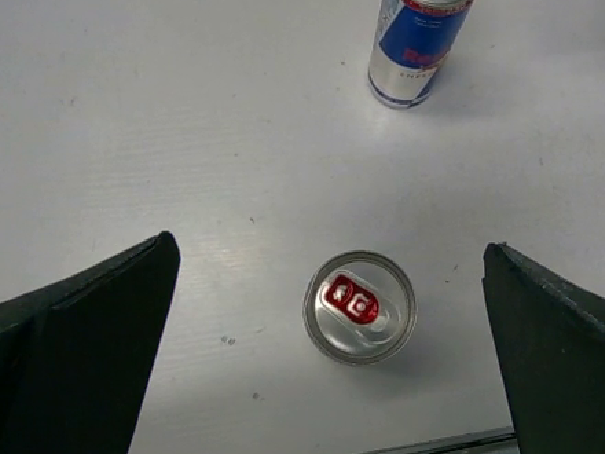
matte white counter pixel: 118,62
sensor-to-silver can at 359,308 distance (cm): 24.2
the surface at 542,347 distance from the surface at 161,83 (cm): 37.1
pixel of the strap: Strap not visible
